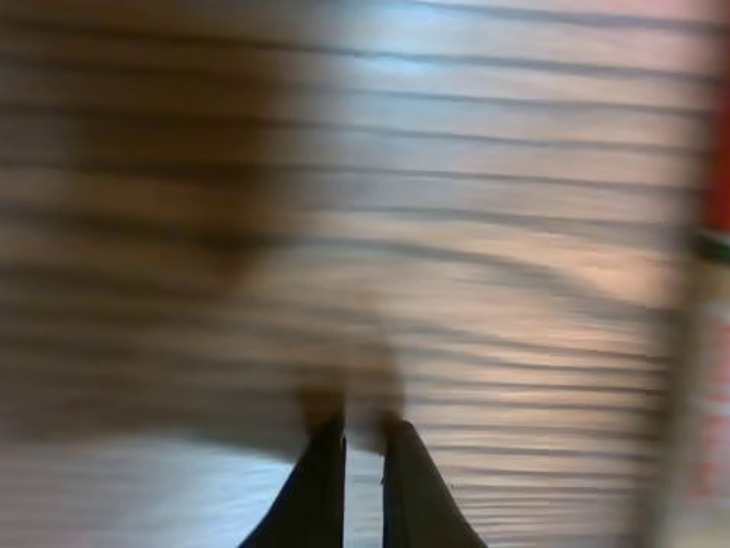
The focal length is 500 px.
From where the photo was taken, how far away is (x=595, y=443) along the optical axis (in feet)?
0.365

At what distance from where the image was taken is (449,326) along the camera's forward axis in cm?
9.2

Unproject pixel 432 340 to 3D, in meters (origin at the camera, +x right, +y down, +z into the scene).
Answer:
(0.013, 0.012, 0.093)

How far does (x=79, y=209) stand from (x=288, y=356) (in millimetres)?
41

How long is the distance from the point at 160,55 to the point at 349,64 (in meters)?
0.027

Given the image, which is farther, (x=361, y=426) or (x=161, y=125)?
(x=361, y=426)

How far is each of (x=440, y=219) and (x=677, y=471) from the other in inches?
3.36

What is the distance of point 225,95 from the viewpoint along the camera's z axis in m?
0.071

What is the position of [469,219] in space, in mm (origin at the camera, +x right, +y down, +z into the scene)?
(18, -9, 86)

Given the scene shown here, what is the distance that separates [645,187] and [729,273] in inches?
0.91

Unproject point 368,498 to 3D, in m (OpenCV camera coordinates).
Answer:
(0.001, 0.047, 0.103)

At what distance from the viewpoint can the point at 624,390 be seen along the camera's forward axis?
0.351ft

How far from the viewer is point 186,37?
0.067m

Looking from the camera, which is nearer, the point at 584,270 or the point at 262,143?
the point at 262,143

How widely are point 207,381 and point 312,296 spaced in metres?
0.024

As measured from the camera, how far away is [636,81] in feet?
0.274

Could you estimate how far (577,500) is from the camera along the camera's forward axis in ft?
0.382

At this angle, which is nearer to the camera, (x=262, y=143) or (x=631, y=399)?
(x=262, y=143)

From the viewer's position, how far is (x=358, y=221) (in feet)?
0.268

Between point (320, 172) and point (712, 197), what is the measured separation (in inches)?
2.91

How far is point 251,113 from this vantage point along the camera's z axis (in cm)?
7.3
